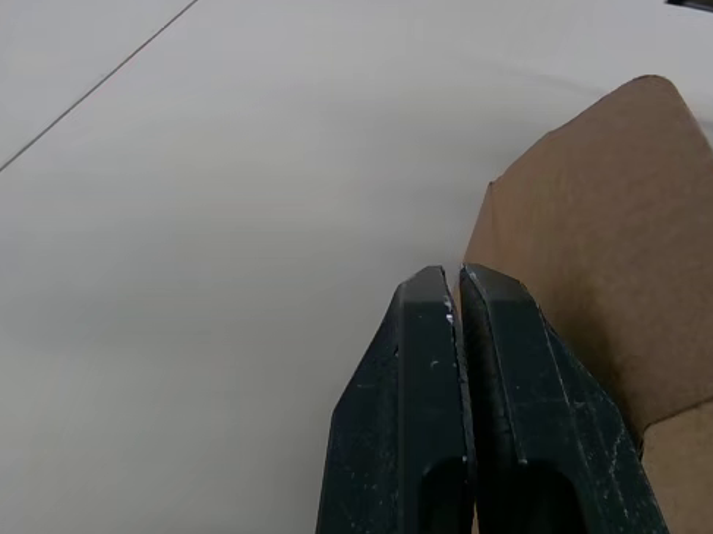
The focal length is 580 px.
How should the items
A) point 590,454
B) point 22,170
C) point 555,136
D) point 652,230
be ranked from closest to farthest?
point 590,454 < point 652,230 < point 555,136 < point 22,170

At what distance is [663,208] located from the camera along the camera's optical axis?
0.270 ft

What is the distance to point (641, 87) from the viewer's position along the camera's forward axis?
0.101 m

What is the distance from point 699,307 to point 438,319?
3.3cm

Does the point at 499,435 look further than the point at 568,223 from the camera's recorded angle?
No

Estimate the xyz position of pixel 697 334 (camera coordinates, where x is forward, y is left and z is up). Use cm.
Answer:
(6.9, -4.3, -0.8)

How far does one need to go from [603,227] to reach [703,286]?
0.021 meters

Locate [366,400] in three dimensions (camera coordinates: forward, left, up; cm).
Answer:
(6.7, -0.1, -1.5)

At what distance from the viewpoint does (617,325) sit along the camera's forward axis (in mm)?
80

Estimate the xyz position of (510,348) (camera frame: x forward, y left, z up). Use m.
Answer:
(0.067, -0.018, -0.010)

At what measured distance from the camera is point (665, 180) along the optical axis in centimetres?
8.5

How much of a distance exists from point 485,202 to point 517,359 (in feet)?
0.252

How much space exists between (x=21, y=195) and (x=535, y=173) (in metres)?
0.169

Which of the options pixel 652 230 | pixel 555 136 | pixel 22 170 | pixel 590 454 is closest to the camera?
pixel 590 454

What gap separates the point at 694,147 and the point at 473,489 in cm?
6.3

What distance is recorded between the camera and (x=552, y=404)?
6.1cm

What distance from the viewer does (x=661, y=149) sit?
0.290 feet

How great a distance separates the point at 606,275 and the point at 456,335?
0.029 m

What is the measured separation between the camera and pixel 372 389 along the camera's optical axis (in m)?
0.068

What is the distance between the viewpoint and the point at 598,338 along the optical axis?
82 millimetres

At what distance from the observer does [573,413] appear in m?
0.061

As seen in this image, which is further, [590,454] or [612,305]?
[612,305]
